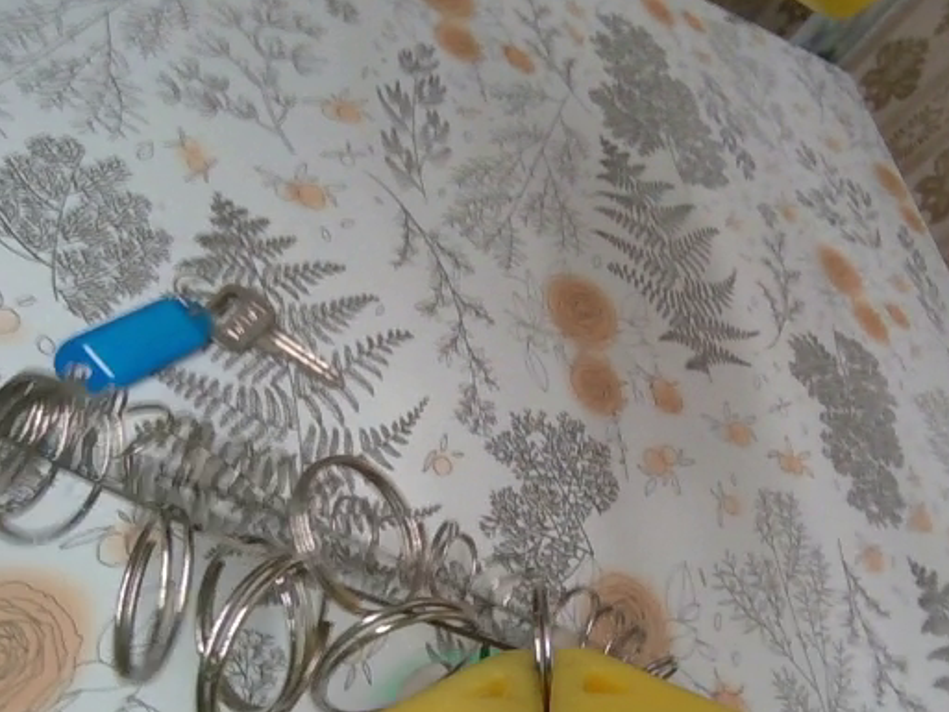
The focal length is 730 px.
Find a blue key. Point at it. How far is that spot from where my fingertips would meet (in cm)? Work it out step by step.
Where the fingertips would meet: at (543, 687), depth ≈ 9.3 cm
Blue key: at (135, 346), depth ≈ 22.4 cm
Forward = object depth − fingertip depth = 22.4 − 9.3 = 13.1 cm
Right of the fingertips ≈ -12.6 cm
Down from the fingertips ≈ -5.6 cm
Straight-line distance = √(forward² + right² + down²) = √(13.1² + (-12.6)² + (-5.6)²) = 19.0 cm
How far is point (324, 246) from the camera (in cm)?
28.6
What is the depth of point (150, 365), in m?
0.225
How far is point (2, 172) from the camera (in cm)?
23.6
